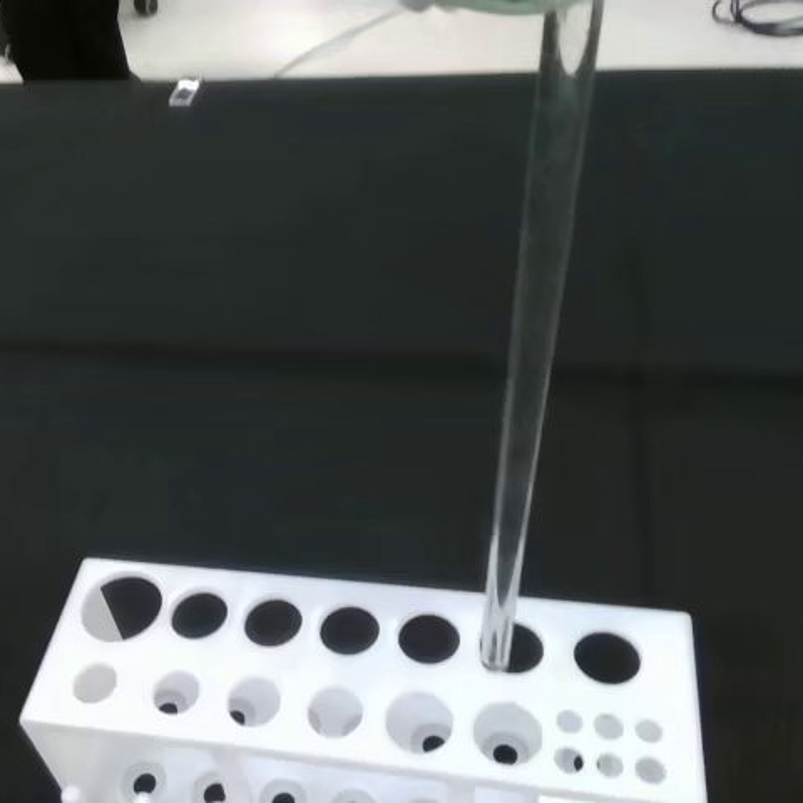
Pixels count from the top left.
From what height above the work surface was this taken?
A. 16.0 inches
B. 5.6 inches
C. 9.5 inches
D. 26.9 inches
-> A. 16.0 inches
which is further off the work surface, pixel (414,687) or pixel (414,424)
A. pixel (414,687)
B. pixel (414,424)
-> A. pixel (414,687)
